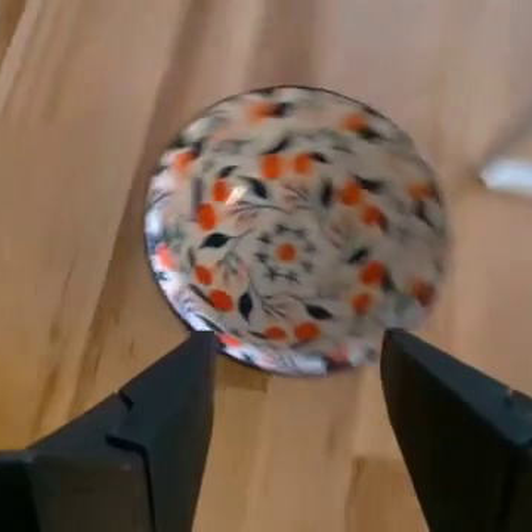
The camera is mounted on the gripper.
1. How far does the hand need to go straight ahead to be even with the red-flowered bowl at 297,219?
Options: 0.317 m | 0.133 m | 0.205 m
0.133 m
